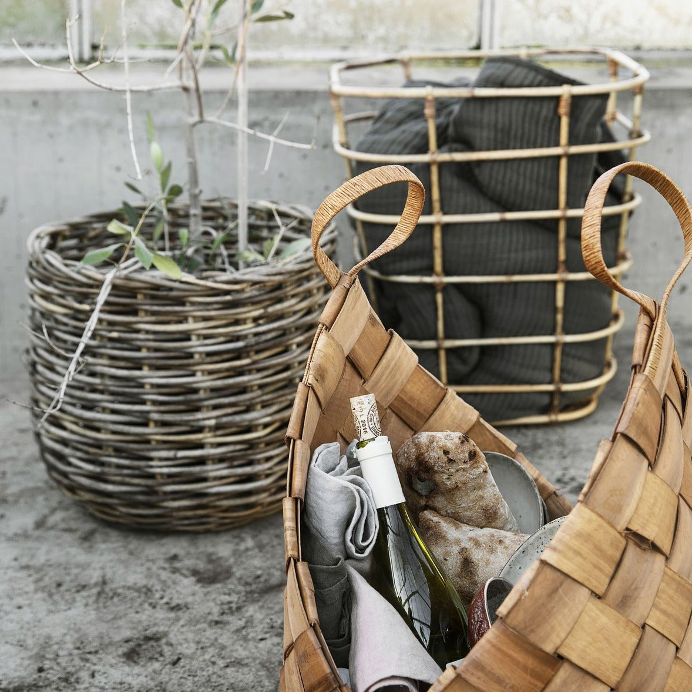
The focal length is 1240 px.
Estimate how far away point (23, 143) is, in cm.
204.0
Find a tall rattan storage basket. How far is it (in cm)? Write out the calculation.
Pixel: (496, 217)
Edge pixels: (466, 51), (535, 422)
Size in pixels = sqrt((535 - 466)^2 + (422 - 51)^2) = 377 px
True size ≈ 55.2 cm
Depth = focal length * true size / size in pixels = 1240 * 55.2 / 377 = 181.6 cm
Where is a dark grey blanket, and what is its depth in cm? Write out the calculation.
Pixel: (497, 237)
Edge pixels: (486, 62), (508, 416)
Size in pixels = sqrt((508 - 486)^2 + (416 - 62)^2) = 355 px
True size ≈ 51.5 cm
Depth = focal length * true size / size in pixels = 1240 * 51.5 / 355 = 179.9 cm
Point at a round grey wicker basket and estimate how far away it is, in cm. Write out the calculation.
Pixel: (173, 373)
Edge pixels: (120, 520), (231, 205)
Size in pixels = sqrt((231 - 120)^2 + (520 - 205)^2) = 334 px
True size ≈ 41.1 cm
Depth = focal length * true size / size in pixels = 1240 * 41.1 / 334 = 152.6 cm
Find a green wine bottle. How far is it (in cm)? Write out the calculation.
Pixel: (407, 550)
Edge pixels: (353, 399), (446, 662)
Size in pixels = sqrt((446 - 353)^2 + (662 - 399)^2) = 279 px
True size ≈ 25.5 cm
Depth = focal length * true size / size in pixels = 1240 * 25.5 / 279 = 113.3 cm
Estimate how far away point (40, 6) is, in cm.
216.0
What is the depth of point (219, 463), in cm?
155.1
